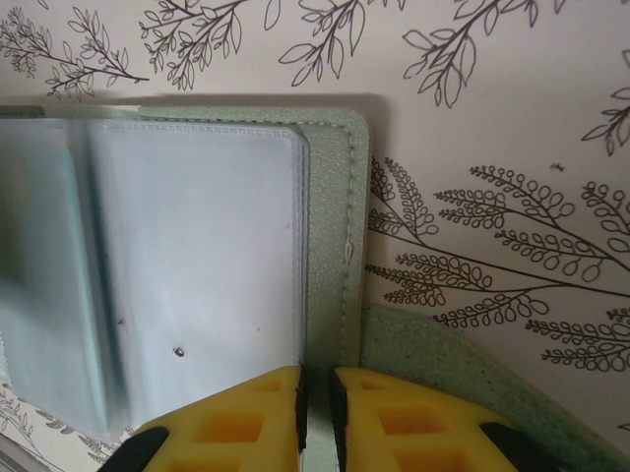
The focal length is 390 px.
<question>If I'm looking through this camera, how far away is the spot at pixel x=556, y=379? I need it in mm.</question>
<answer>74 mm</answer>
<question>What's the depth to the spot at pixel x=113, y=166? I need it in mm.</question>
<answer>100 mm</answer>
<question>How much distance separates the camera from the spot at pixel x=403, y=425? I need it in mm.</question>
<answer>72 mm</answer>
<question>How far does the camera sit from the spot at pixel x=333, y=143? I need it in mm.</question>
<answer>78 mm</answer>
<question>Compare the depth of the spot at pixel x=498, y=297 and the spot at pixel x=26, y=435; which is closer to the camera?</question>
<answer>The spot at pixel x=498, y=297</answer>
